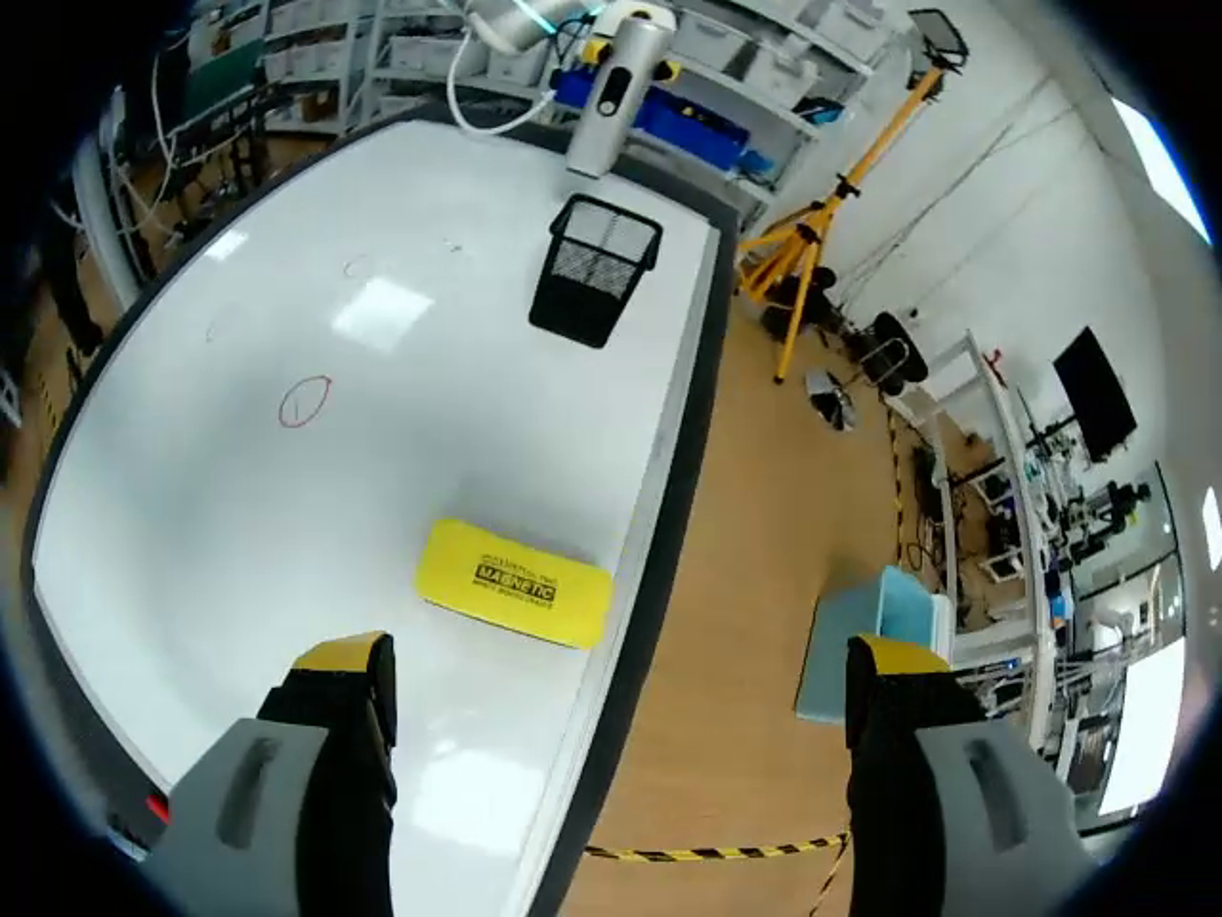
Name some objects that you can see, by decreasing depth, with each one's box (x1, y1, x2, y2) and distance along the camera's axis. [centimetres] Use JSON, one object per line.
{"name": "yellow tripod", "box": [737, 10, 968, 384], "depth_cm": 145.9}
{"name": "black mesh pen holder", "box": [529, 195, 663, 348], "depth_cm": 24.5}
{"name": "yellow magnetic whiteboard eraser", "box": [416, 520, 613, 648], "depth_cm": 20.4}

